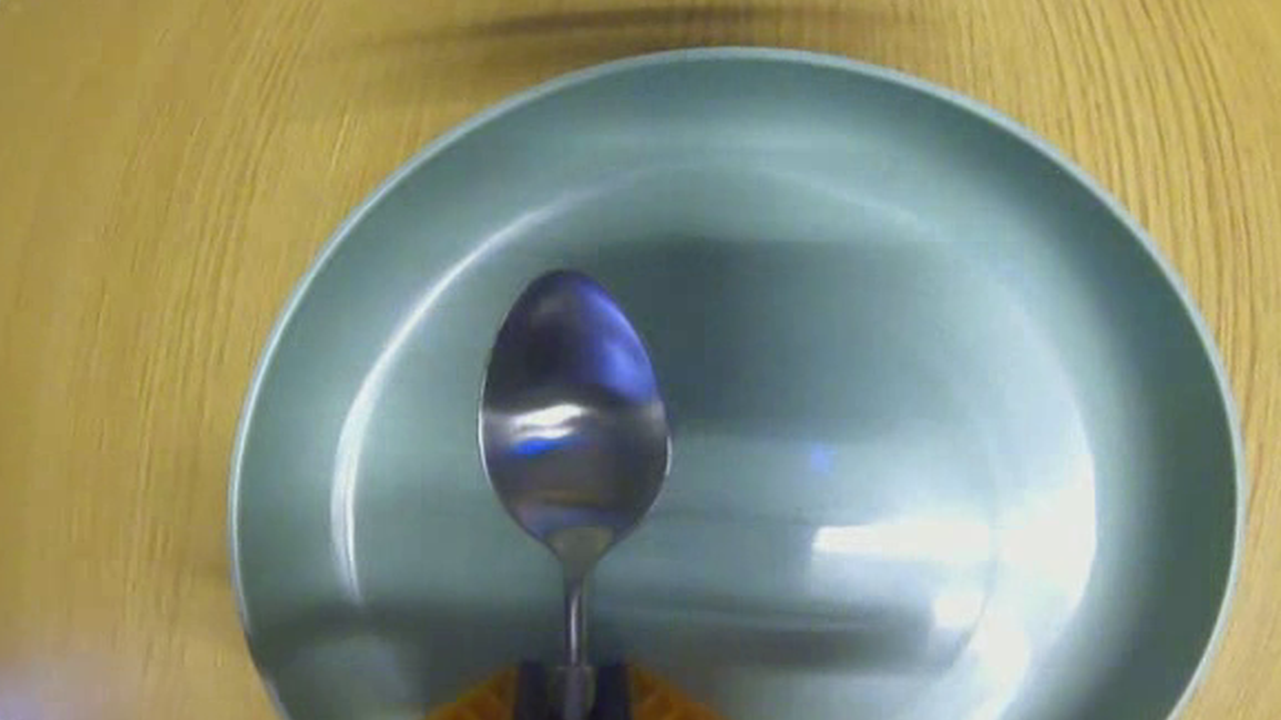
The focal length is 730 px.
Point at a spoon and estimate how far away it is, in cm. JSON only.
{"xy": [575, 424], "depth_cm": 13.4}
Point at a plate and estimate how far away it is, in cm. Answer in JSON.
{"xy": [1029, 300], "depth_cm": 12.5}
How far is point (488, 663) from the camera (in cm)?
14.7
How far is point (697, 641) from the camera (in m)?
0.140
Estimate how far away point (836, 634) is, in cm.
13.3
